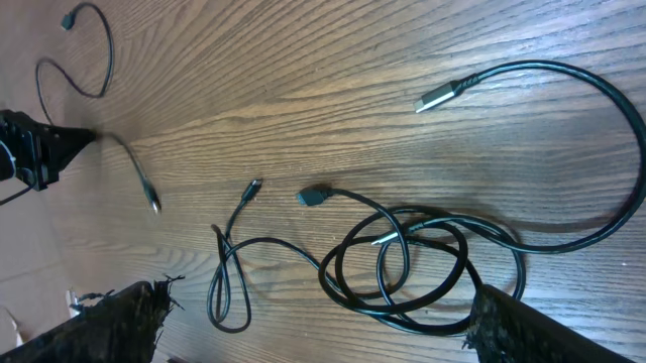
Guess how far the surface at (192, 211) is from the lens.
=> 16.4in.
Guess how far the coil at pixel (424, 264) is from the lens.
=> 10.0in.
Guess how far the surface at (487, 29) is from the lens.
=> 7.8in.
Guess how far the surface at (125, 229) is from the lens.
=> 21.2in.
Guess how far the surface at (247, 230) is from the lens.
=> 14.3in.
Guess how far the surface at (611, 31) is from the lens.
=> 6.6in.
